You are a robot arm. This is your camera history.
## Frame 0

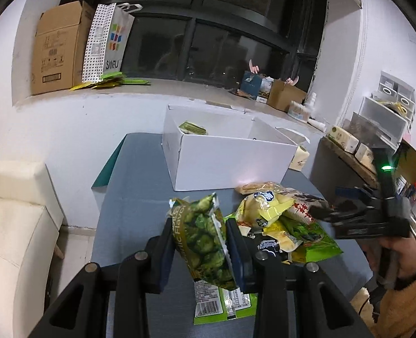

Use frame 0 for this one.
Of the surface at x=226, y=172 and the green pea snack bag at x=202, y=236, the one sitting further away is the surface at x=226, y=172.
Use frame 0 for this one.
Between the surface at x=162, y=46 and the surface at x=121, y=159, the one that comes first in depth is the surface at x=121, y=159.
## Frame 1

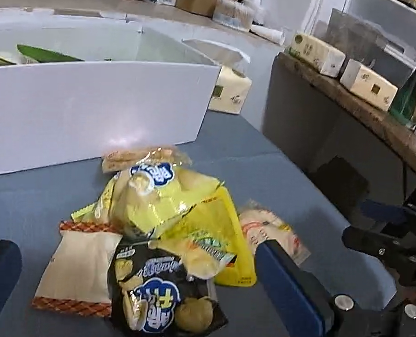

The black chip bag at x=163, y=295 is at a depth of 158 millimeters.
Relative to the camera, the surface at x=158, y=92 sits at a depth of 312 millimeters.
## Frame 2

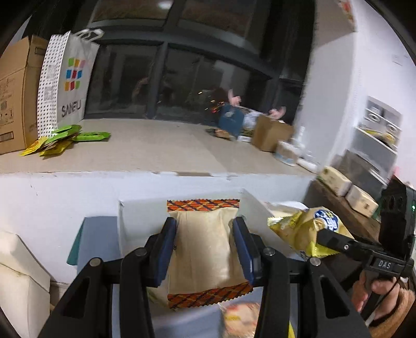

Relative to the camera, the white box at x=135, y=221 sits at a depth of 287 millimeters.
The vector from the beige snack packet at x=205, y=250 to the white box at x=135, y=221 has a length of 231 millimeters.
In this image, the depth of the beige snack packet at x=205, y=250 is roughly 104 millimeters.
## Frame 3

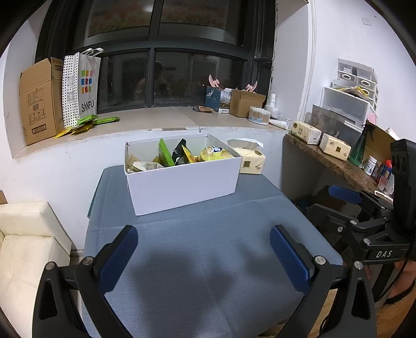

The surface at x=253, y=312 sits 194 millimeters from the camera.
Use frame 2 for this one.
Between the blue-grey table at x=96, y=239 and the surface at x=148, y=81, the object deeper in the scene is the surface at x=148, y=81.
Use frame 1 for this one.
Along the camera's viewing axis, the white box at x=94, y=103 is 265 millimeters out.
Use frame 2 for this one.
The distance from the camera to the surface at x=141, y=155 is 392 millimeters.
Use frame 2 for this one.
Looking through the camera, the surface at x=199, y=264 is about 100 millimeters away.
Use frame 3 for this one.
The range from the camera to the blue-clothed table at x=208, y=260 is 286 millimeters.
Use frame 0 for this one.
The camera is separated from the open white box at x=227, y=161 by 330 millimeters.
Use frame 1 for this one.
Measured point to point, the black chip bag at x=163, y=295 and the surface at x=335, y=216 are 337 millimeters apart.
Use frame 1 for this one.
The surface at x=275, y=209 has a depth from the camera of 364 millimeters.
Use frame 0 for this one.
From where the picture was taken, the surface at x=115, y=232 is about 223 millimeters away.
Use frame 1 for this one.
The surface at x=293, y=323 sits 81 millimeters from the camera.
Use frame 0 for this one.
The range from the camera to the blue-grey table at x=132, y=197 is 291 millimeters.
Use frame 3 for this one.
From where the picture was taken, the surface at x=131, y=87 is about 847 millimeters away.
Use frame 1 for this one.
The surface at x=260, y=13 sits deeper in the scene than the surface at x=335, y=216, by 434 millimeters.
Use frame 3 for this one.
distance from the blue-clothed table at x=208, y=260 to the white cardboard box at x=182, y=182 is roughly 181 millimeters
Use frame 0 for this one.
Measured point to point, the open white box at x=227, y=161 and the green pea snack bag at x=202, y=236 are 251 millimeters apart.
